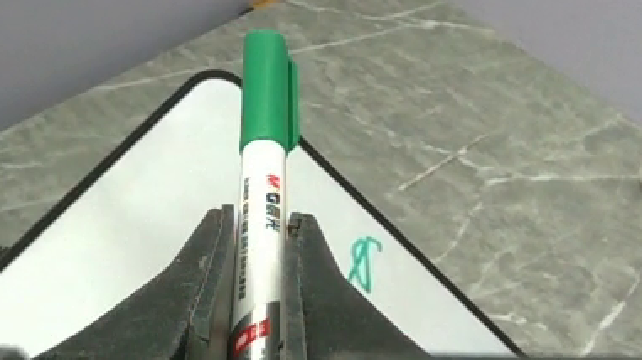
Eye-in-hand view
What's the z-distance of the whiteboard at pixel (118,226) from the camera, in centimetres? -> It's about 38.2 cm away.
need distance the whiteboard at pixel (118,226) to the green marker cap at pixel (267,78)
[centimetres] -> Around 23.1 cm, point to point.
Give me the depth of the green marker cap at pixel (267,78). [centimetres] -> 17.6 cm or so.
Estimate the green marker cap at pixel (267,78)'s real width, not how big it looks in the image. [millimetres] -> Around 14 mm, I'd say.
